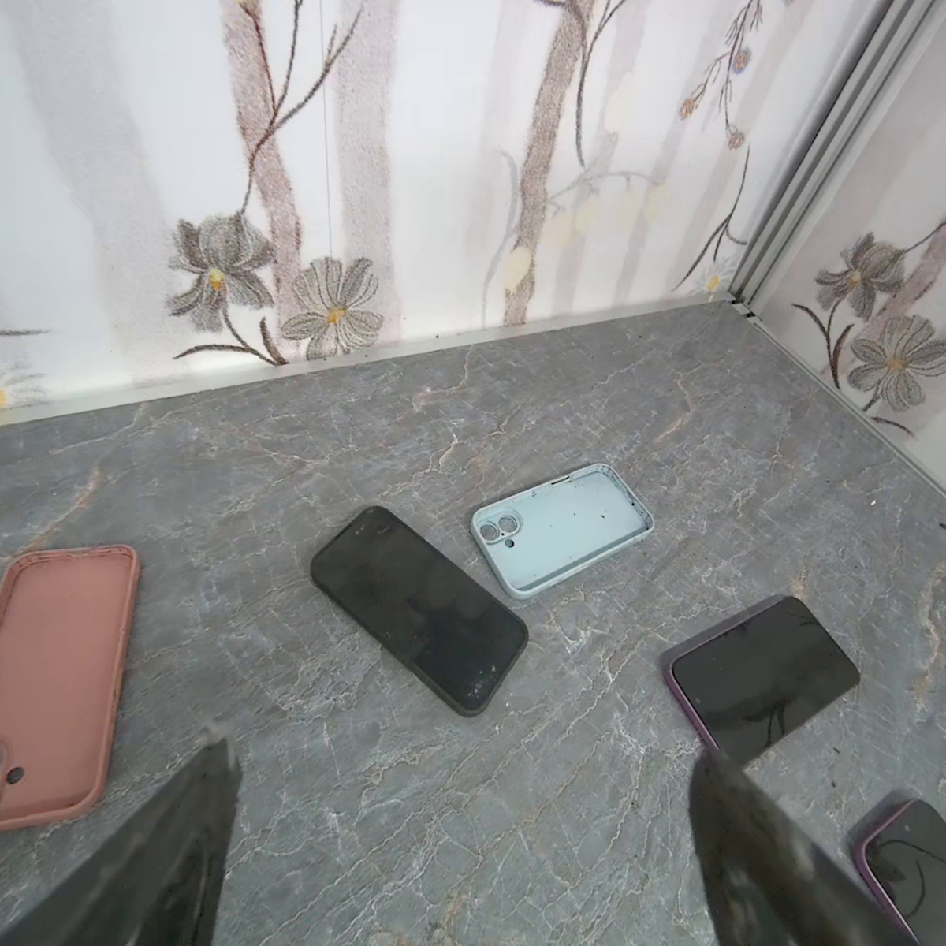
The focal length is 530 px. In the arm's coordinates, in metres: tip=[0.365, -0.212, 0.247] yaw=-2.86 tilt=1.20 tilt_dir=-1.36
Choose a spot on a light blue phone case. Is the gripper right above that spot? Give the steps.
Light blue phone case: pixel (558, 527)
Going straight down, the gripper lands at: (378, 903)
Error right in the picture ≈ 0.124 m
Error up in the picture ≈ 0.230 m
Picture right, in the arm's axes = (cos(yaw), sin(yaw)) = (cos(-2.86), sin(-2.86)) = (-0.961, -0.278)
Picture up, in the arm's axes = (-sin(yaw), cos(yaw)) = (0.278, -0.961)
Move = error right * picture right + error up * picture up = 0.124 * (-0.961, -0.278) + 0.230 * (0.278, -0.961) = (-0.055, -0.256) m
Target = tip + move = (0.365, -0.212) + (-0.055, -0.256) = (0.310, -0.468) m
Length of the move = sqrt((-0.055)^2 + (-0.256)^2) = 0.262 m
Lined up (within 0.02 m)? 0.262 >= 0.02, so no
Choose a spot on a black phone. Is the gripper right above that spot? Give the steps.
Black phone: pixel (442, 625)
Going straight down, the gripper lands at: (378, 903)
Error right in the picture ≈ 0.029 m
Error up in the picture ≈ 0.139 m
Picture right, in the arm's axes = (cos(yaw), sin(yaw)) = (cos(-2.86), sin(-2.86)) = (-0.961, -0.278)
Picture up, in the arm's axes = (-sin(yaw), cos(yaw)) = (0.278, -0.961)
Move = error right * picture right + error up * picture up = 0.029 * (-0.961, -0.278) + 0.139 * (0.278, -0.961) = (0.011, -0.142) m
Target = tip + move = (0.365, -0.212) + (0.011, -0.142) = (0.376, -0.354) m
Length of the move = sqrt(0.011^2 + (-0.142)^2) = 0.142 m
Lined up (within 0.02 m)? 0.142 >= 0.02, so no
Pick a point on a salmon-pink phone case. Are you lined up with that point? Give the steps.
Salmon-pink phone case: pixel (22, 770)
Going straight down, the gripper lands at: (378, 903)
Error right in the picture ≈ -0.191 m
Error up in the picture ≈ 0.051 m
Picture right, in the arm's axes = (cos(yaw), sin(yaw)) = (cos(-2.86), sin(-2.86)) = (-0.961, -0.278)
Picture up, in the arm's axes = (-sin(yaw), cos(yaw)) = (0.278, -0.961)
Move = error right * picture right + error up * picture up = -0.191 * (-0.961, -0.278) + 0.051 * (0.278, -0.961) = (0.198, 0.004) m
Target = tip + move = (0.365, -0.212) + (0.198, 0.004) = (0.563, -0.208) m
Length of the move = sqrt(0.198^2 + 0.004^2) = 0.198 m
Lined up (within 0.02 m)? 0.198 >= 0.02, so no
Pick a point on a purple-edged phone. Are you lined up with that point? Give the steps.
Purple-edged phone: pixel (763, 668)
Going straight down, the gripper lands at: (378, 903)
Error right in the picture ≈ 0.261 m
Error up in the picture ≈ 0.125 m
Picture right, in the arm's axes = (cos(yaw), sin(yaw)) = (cos(-2.86), sin(-2.86)) = (-0.961, -0.278)
Picture up, in the arm's axes = (-sin(yaw), cos(yaw)) = (0.278, -0.961)
Move = error right * picture right + error up * picture up = 0.261 * (-0.961, -0.278) + 0.125 * (0.278, -0.961) = (-0.216, -0.193) m
Target = tip + move = (0.365, -0.212) + (-0.216, -0.193) = (0.149, -0.405) m
Length of the move = sqrt((-0.216)^2 + (-0.193)^2) = 0.290 m
Lined up (within 0.02 m)? 0.290 >= 0.02, so no
